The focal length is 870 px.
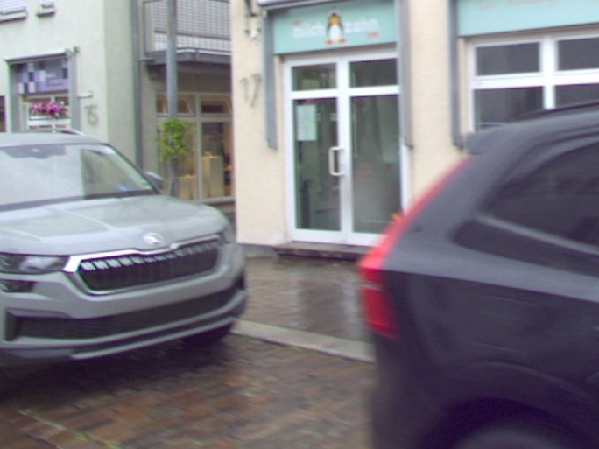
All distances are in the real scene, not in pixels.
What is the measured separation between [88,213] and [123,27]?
9.81 metres

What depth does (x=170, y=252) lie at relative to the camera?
5.73m

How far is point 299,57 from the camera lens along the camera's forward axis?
1075 centimetres

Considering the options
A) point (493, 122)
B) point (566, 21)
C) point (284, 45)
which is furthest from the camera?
point (284, 45)

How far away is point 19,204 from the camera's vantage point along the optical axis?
6.37 meters

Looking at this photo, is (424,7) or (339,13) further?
(339,13)

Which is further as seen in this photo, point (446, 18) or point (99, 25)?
point (99, 25)

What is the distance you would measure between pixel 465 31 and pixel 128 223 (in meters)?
4.64

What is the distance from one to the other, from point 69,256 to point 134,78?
33.6ft

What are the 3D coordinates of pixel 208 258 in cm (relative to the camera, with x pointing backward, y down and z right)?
(-590, 21, -56)

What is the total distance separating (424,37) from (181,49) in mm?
6323

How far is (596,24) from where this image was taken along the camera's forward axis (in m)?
7.99

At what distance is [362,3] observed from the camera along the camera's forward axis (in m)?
9.81

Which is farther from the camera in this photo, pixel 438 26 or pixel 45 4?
pixel 45 4

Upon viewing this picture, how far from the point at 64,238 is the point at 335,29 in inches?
213

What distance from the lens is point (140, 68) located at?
50.7ft

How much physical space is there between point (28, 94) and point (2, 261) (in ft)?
38.1

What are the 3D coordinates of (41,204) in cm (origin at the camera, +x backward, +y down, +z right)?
(-639, -15, -173)

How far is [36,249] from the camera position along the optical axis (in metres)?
5.45

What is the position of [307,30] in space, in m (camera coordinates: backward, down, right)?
(-10.45, -2.27, 0.11)

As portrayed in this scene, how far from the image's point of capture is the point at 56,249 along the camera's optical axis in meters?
5.45

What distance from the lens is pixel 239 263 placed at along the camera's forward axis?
628 cm

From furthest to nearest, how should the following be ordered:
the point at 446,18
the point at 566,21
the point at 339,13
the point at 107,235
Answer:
1. the point at 339,13
2. the point at 446,18
3. the point at 566,21
4. the point at 107,235
